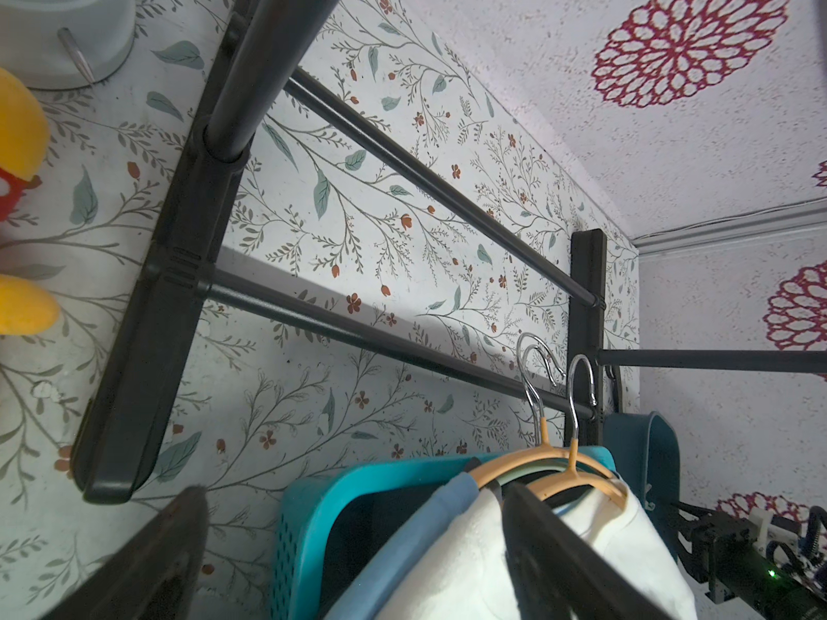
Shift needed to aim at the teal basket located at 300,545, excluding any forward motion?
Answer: 2.7 centimeters left, 6.5 centimeters down.
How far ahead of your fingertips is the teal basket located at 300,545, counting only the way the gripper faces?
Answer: Approximately 2.8 centimeters.
